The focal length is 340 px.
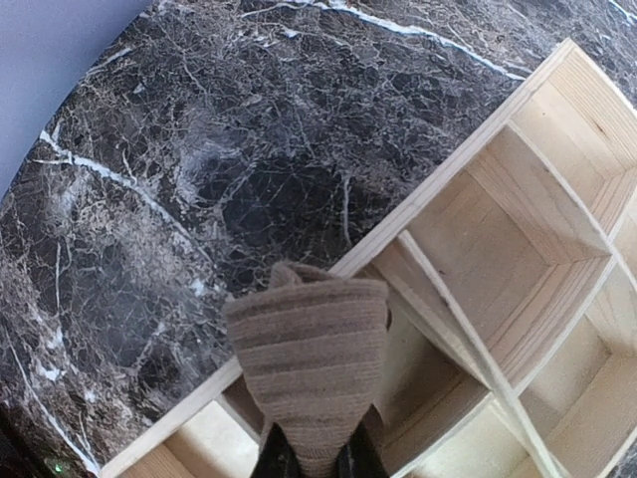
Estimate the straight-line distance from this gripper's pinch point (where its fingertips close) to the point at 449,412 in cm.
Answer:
6.7

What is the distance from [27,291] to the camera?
0.178m

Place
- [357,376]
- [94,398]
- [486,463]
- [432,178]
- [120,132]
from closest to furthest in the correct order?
[357,376] → [432,178] → [486,463] → [94,398] → [120,132]

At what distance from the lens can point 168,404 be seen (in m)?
0.161

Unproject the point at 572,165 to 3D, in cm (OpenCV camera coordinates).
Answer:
(15.6, -4.4, 15.9)

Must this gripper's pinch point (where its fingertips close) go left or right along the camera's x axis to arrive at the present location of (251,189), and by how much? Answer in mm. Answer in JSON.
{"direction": "left", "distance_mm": 33}

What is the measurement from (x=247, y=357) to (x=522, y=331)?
0.398 feet

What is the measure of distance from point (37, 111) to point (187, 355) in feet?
0.717

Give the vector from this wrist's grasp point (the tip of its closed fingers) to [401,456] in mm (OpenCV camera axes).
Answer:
(36, 38, 30)

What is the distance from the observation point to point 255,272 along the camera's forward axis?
168 millimetres

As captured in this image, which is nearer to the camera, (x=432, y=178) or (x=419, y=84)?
(x=432, y=178)

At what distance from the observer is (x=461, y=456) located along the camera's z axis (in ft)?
0.472

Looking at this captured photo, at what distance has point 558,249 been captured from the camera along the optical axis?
0.448 feet

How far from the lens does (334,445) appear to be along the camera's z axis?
0.068 meters

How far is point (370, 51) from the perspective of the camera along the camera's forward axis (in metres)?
0.182

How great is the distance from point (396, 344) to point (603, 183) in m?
0.163

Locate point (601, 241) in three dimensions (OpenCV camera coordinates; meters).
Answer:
(0.119, 0.000, 0.105)

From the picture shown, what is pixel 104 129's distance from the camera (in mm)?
190

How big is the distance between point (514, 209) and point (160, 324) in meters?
0.192

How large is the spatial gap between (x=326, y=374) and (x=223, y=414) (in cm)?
11.5

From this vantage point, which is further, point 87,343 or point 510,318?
point 87,343

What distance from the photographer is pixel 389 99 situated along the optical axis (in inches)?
6.93

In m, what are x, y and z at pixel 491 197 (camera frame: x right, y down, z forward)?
(0.095, -0.022, 0.161)

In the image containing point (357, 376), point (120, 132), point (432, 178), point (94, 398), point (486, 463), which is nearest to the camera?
point (357, 376)

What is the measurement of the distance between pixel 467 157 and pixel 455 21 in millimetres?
140

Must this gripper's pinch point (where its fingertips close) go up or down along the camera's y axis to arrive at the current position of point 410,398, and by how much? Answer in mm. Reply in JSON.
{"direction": "down", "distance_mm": 25}

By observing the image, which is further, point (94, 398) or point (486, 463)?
point (94, 398)
